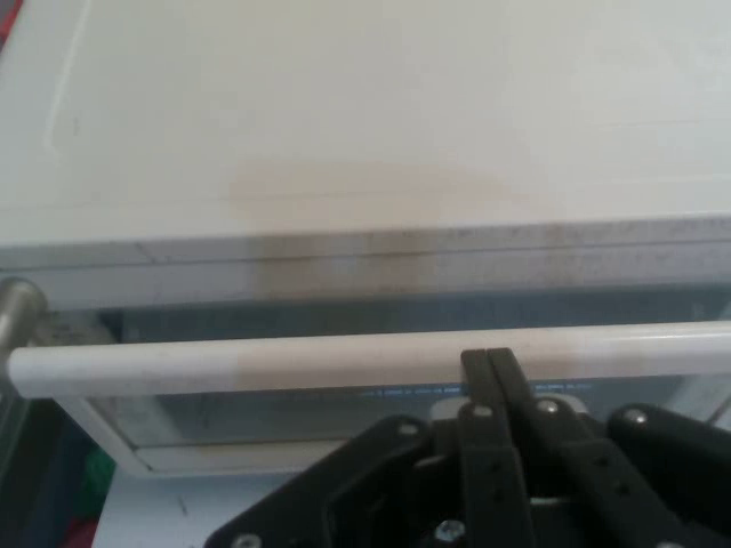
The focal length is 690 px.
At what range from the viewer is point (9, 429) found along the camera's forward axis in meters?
0.652

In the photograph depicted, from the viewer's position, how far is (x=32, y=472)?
2.290ft

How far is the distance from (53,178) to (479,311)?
20.4 cm

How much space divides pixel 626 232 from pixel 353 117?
133 mm

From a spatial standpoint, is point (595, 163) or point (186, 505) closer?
point (595, 163)

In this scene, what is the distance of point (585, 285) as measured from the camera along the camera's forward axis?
32.1 centimetres

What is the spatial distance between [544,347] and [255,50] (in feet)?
0.684

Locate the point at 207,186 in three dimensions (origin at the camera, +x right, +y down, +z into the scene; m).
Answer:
(-0.070, -0.038, 0.305)

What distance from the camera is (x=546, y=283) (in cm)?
31.9

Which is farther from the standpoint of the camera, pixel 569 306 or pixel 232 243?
pixel 569 306

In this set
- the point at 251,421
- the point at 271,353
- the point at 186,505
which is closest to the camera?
the point at 271,353

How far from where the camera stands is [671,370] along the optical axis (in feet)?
0.932

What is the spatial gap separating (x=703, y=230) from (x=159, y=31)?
28.3 centimetres

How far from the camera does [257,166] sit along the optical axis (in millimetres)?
311

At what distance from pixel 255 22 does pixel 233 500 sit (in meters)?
0.360

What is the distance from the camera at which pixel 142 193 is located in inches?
11.95

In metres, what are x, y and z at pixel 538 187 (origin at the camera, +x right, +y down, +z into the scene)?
(0.074, -0.037, 0.299)

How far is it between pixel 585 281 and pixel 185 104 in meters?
0.207

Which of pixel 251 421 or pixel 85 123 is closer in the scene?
pixel 85 123

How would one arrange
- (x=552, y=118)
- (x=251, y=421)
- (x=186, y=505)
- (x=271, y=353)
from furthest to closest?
1. (x=186, y=505)
2. (x=251, y=421)
3. (x=552, y=118)
4. (x=271, y=353)

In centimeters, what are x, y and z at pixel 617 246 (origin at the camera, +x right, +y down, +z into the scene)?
(10.9, -1.2, 30.1)

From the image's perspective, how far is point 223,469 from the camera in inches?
20.11

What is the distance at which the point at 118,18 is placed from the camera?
0.373 m
